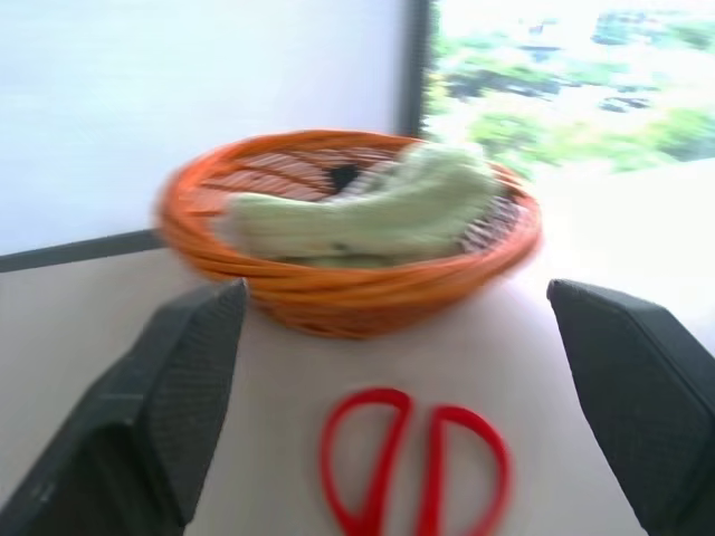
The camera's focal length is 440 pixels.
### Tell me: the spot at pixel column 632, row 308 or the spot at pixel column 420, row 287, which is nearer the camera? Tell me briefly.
The spot at pixel column 632, row 308, it seems.

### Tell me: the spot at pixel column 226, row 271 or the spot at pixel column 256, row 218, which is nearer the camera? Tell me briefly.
The spot at pixel column 226, row 271, it seems.

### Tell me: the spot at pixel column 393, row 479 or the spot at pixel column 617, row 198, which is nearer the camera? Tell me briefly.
The spot at pixel column 393, row 479, it seems.

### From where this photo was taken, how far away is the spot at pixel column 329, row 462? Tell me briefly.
20.5cm or so.

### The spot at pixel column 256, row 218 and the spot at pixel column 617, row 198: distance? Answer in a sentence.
The distance is about 40.4cm.

